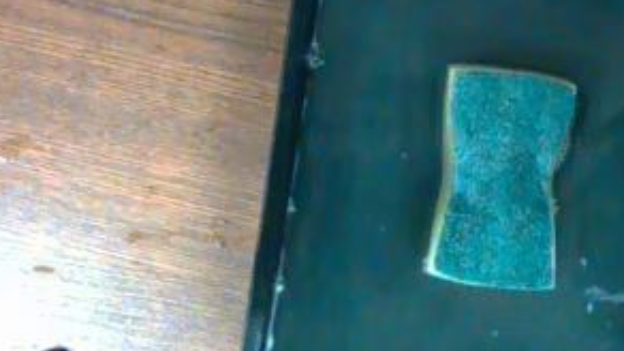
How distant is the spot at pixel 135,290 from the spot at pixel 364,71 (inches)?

About 5.7 in

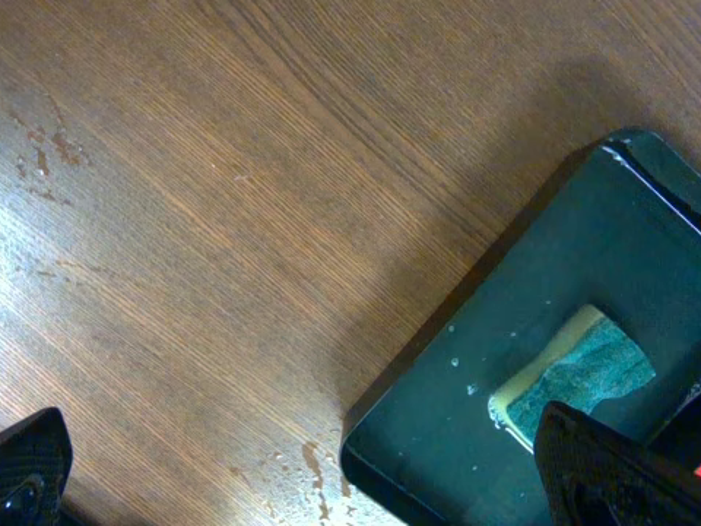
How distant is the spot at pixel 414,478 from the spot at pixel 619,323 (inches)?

About 6.9 in

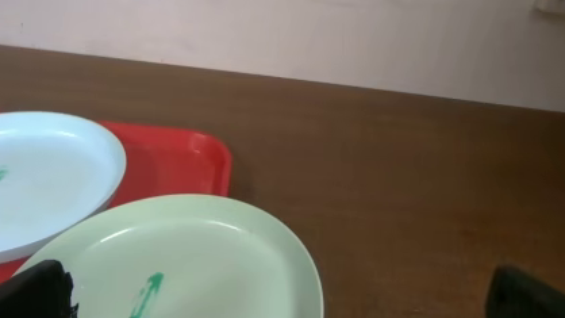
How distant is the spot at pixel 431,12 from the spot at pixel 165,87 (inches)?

About 14.3 in

